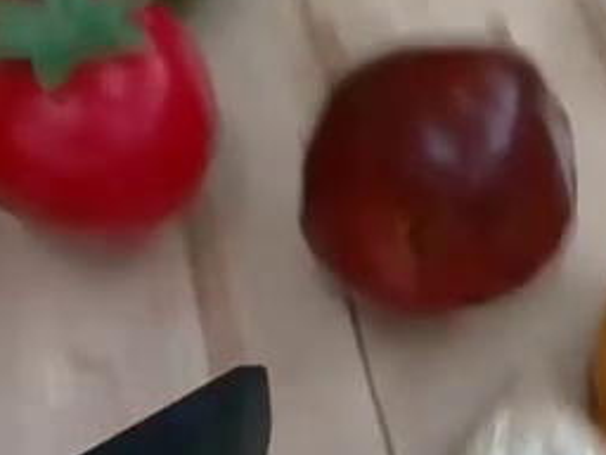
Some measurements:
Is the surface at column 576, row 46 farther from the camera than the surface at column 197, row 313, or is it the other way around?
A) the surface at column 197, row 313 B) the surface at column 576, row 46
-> B
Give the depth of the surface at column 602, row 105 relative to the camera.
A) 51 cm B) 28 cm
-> B
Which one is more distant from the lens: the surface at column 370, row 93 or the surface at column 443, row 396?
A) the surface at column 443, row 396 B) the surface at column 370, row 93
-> A
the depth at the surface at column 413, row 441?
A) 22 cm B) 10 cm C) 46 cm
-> A
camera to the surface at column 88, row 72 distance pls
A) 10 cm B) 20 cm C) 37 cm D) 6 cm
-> B
